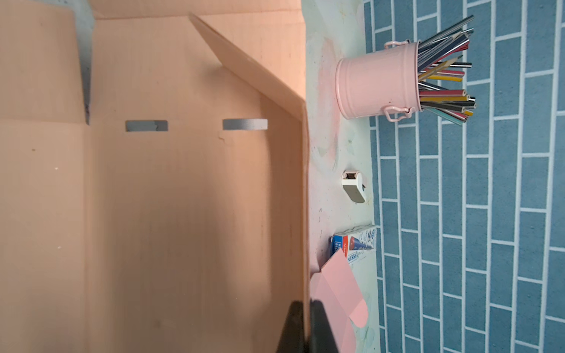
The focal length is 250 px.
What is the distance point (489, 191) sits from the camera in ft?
1.495

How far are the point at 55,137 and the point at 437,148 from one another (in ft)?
1.844

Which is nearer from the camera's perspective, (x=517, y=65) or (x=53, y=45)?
(x=53, y=45)

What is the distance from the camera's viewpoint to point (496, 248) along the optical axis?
465 millimetres

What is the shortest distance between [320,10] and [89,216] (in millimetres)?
354

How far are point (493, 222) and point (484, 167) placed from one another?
101mm

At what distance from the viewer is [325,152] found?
1.194 feet

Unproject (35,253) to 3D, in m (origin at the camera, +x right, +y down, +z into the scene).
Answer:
(-0.103, 0.030, 0.116)

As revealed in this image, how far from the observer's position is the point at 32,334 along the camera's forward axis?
0.379 ft

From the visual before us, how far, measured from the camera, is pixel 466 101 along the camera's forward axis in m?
0.294

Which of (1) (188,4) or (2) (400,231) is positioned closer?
(1) (188,4)

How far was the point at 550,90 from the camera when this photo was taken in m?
0.382

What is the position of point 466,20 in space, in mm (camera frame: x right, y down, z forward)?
(252, -200, 323)

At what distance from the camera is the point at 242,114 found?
118 millimetres

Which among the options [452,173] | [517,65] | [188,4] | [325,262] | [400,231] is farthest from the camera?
[400,231]

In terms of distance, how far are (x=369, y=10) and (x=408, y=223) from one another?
0.445 meters

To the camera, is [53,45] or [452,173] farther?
[452,173]

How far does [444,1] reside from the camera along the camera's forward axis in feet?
1.462

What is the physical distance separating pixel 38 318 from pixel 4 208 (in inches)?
1.78

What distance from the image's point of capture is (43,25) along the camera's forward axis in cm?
11.2

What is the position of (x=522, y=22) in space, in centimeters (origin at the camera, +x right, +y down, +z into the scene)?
(40.1, -24.2, 38.8)

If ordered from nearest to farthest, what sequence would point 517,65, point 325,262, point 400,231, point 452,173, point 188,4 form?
1. point 188,4
2. point 325,262
3. point 517,65
4. point 452,173
5. point 400,231

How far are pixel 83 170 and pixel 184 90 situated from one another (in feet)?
0.197
